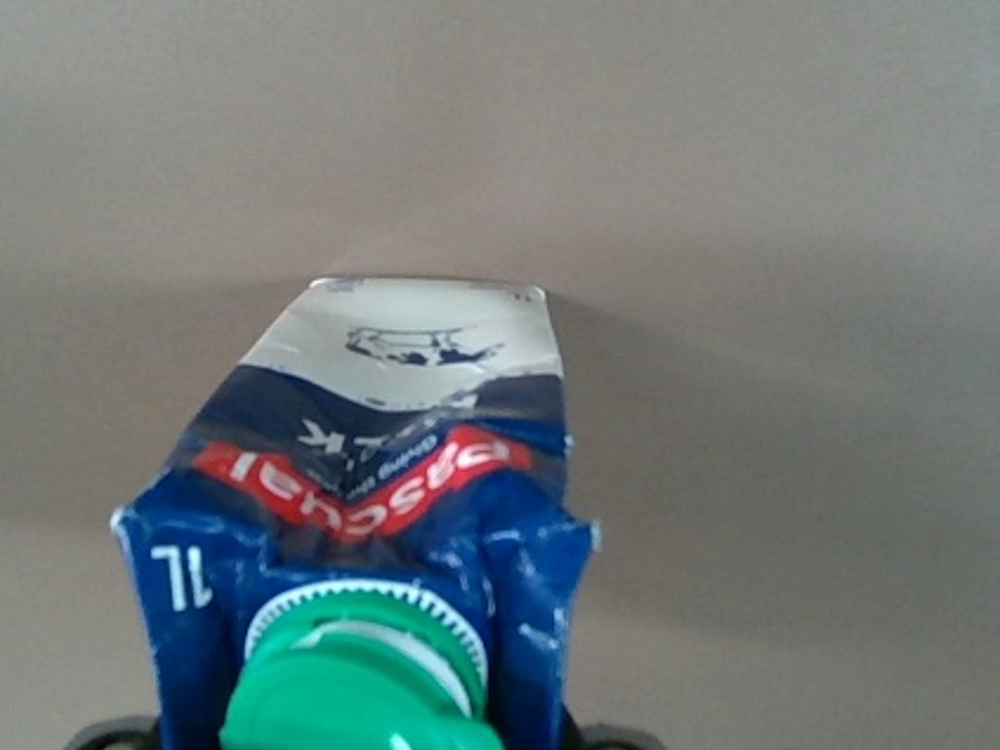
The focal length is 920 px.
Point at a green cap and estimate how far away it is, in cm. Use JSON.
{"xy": [354, 734], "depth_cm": 11.1}
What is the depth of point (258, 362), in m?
0.203
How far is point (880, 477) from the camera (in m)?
0.306
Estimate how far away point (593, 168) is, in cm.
28.1
